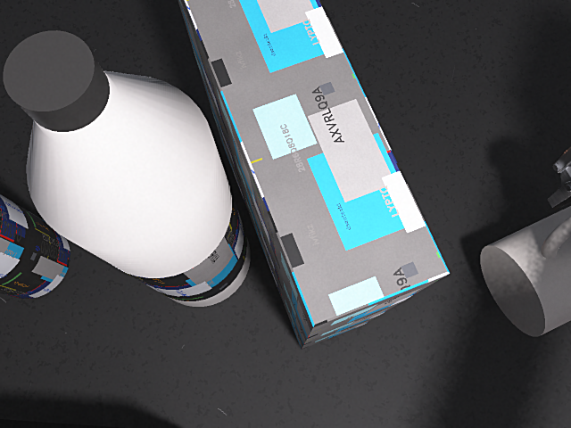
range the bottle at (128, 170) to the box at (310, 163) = 73 millimetres
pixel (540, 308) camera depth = 369 millimetres
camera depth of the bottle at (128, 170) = 215 millimetres
